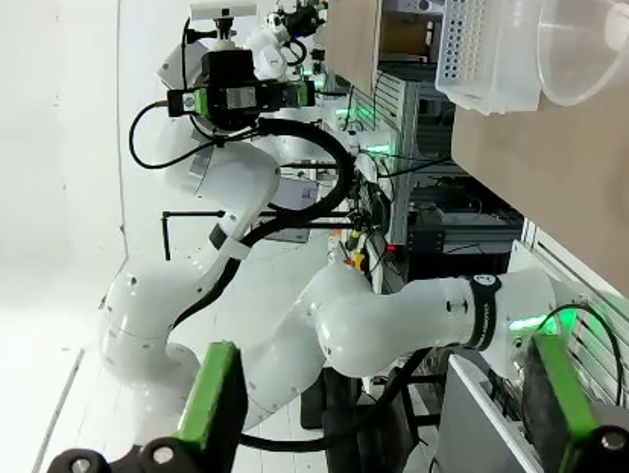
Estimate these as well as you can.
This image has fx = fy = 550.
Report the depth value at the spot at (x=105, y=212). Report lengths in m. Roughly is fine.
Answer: 4.9
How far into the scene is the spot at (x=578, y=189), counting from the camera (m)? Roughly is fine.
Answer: 0.6
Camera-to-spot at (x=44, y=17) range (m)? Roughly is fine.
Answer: 4.1
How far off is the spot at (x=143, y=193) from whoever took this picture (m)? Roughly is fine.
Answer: 4.9
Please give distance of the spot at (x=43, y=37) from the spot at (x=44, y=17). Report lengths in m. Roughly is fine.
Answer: 0.2
